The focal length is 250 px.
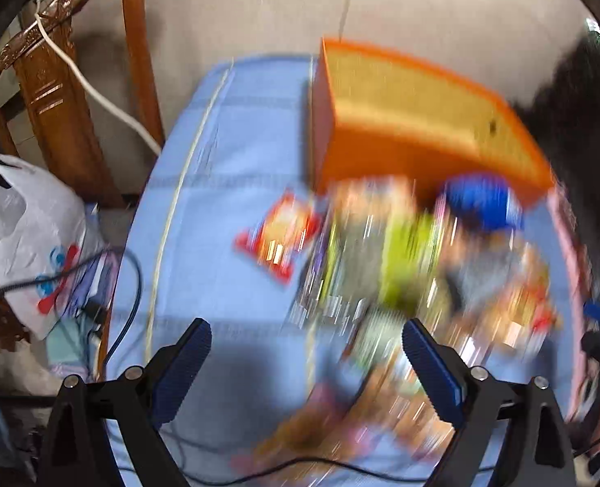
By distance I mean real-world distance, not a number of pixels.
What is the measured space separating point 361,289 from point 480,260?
4.22 inches

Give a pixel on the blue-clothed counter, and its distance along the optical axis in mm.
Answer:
(235, 155), 297 mm

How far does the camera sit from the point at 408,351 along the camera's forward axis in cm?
9.7

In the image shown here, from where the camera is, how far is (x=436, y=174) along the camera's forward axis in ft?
0.735

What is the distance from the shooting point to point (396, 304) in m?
0.189

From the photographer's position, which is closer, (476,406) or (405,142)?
(476,406)

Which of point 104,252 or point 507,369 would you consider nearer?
point 507,369

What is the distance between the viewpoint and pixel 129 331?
0.660ft

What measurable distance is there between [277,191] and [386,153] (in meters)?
0.129

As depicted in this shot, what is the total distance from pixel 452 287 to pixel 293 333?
5.62 inches

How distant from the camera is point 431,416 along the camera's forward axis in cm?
15.3

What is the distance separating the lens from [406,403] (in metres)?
0.165

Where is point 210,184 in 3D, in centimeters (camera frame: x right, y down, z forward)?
(-10.5, -7.0, 27.7)

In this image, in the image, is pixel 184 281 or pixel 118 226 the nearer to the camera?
pixel 184 281

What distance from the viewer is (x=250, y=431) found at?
0.176 meters

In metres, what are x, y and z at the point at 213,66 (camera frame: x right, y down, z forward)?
(-0.182, -0.373, 0.406)

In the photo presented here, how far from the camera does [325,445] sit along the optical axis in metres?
0.166

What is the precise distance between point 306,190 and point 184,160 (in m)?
0.166

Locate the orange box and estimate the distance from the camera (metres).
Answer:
(394, 148), 0.199 metres
